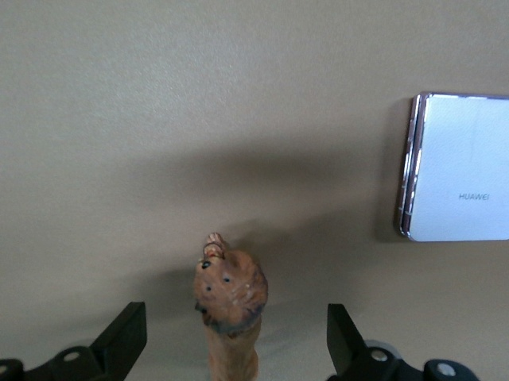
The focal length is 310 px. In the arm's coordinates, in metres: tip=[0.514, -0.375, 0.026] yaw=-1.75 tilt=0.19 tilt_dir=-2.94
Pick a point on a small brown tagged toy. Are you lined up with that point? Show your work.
Small brown tagged toy: at (231, 282)
Going straight down, the gripper lands at: (237, 310)
Error right in the image ≈ -0.002 m
Error up in the image ≈ 0.029 m
Image right, in the arm's axes = (cos(yaw), sin(yaw)) = (cos(-1.75), sin(-1.75)) = (-0.178, -0.984)
Image up, in the arm's axes = (-sin(yaw), cos(yaw)) = (0.984, -0.178)
Move = error right × image right + error up × image up = -0.002 × (-0.178, -0.984) + 0.029 × (0.984, -0.178) = (0.029, -0.003) m
Goal = tip + move = (0.514, -0.375) + (0.029, -0.003) = (0.543, -0.378) m
Length of the move = √(0.029² + (-0.003)²) = 0.029 m
Lined up (within 0.02 m)? 0.029 ≥ 0.02, so no
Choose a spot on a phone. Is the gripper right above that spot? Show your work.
Phone: at (455, 178)
Going straight down, the gripper lands at: (237, 310)
Error right in the image ≈ 0.132 m
Error up in the image ≈ 0.062 m
Image right, in the arm's axes = (cos(yaw), sin(yaw)) = (cos(-1.75), sin(-1.75)) = (-0.178, -0.984)
Image up, in the arm's axes = (-sin(yaw), cos(yaw)) = (0.984, -0.178)
Move = error right × image right + error up × image up = 0.132 × (-0.178, -0.984) + 0.062 × (0.984, -0.178) = (0.038, -0.141) m
Goal = tip + move = (0.514, -0.375) + (0.038, -0.141) = (0.552, -0.516) m
Length of the move = √(0.038² + (-0.141)²) = 0.146 m
Lined up (within 0.02 m)? 0.146 ≥ 0.02, so no
